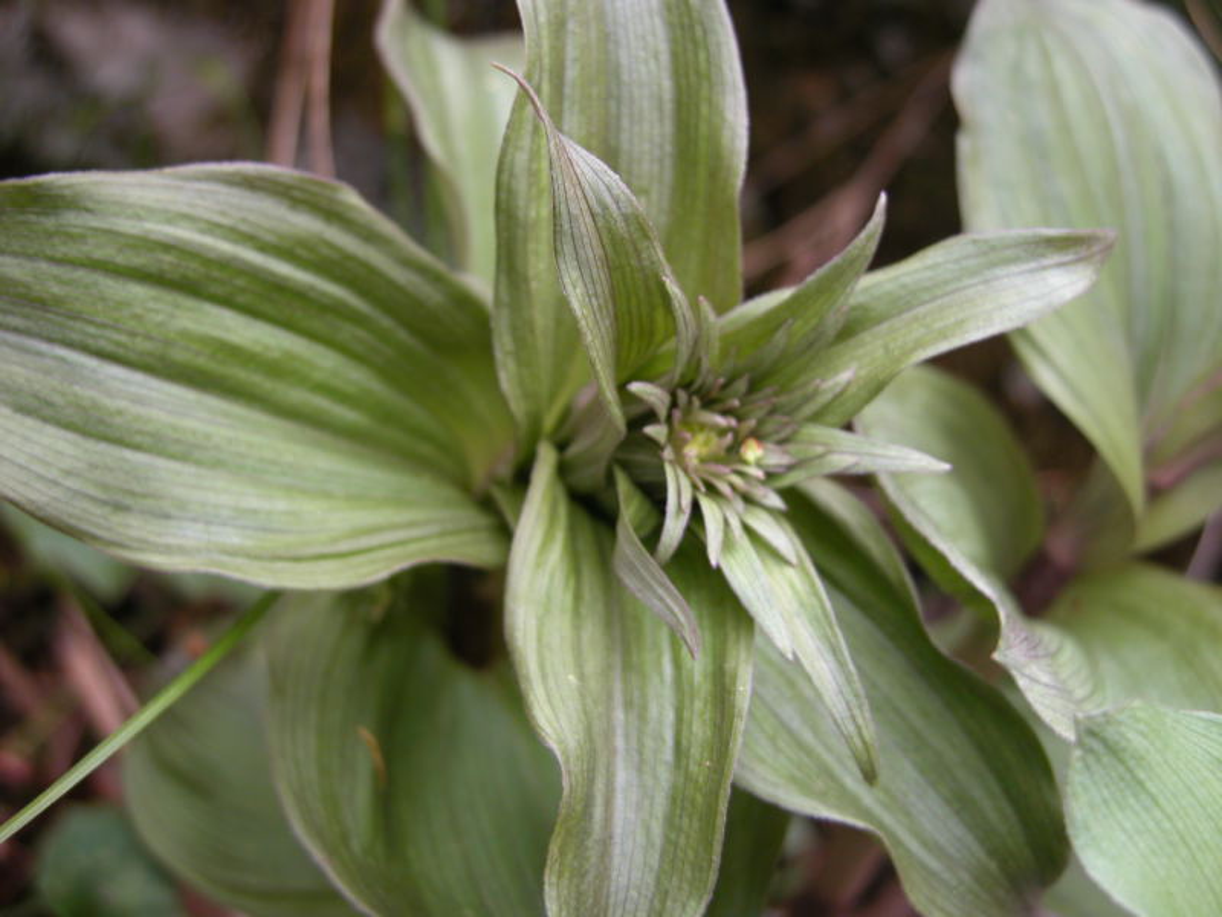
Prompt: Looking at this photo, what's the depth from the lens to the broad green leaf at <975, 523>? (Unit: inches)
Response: 9.0

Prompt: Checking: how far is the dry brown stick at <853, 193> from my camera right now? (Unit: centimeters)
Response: 32.4

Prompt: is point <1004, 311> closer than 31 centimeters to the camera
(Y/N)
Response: Y

